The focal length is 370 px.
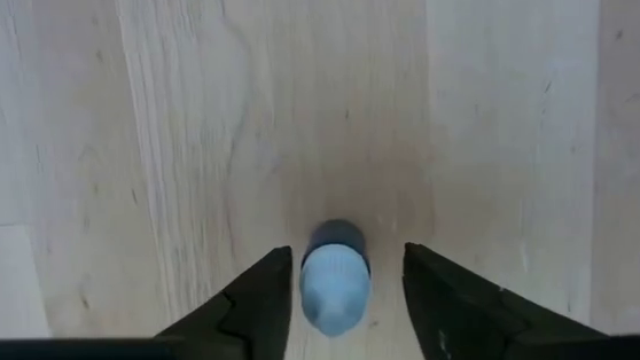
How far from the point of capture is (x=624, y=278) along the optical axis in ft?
0.347

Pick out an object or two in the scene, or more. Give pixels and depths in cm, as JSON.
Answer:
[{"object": "small dark food coloring bottle", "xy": [335, 280], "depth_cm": 8.2}]

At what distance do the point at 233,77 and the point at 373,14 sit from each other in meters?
0.042

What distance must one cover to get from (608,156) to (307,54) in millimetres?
86

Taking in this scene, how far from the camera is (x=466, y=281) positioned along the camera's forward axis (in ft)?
0.256

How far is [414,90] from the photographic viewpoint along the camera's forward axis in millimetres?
102

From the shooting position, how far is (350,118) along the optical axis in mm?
105

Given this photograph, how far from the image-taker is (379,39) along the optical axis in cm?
10.1

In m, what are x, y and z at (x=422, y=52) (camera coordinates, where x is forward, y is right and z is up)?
(0.101, 0.027, 0.034)

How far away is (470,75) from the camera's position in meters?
0.101

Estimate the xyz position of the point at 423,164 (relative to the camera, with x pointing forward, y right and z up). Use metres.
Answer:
(0.105, 0.029, 0.004)

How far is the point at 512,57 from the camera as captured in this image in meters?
0.099

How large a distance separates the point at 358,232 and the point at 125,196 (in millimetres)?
73

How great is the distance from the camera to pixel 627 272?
0.106 meters

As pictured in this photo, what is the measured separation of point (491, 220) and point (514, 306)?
0.043 metres
